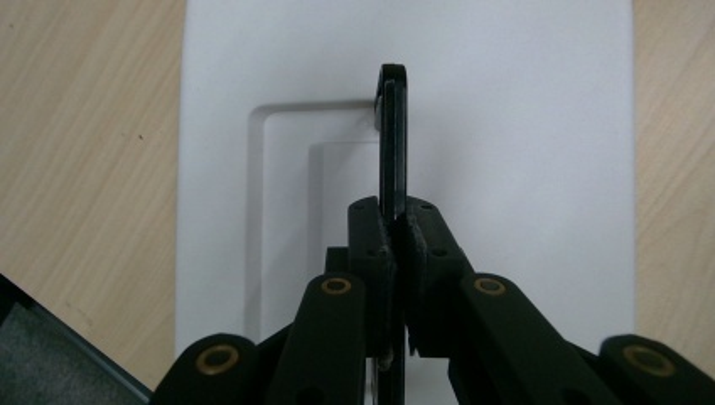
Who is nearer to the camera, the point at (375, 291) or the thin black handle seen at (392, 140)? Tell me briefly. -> The point at (375, 291) is closer to the camera.
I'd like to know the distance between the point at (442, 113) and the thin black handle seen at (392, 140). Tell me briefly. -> It comes to 9 centimetres.
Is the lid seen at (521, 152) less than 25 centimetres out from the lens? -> yes
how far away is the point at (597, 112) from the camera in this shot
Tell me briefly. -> Looks like 17 centimetres.
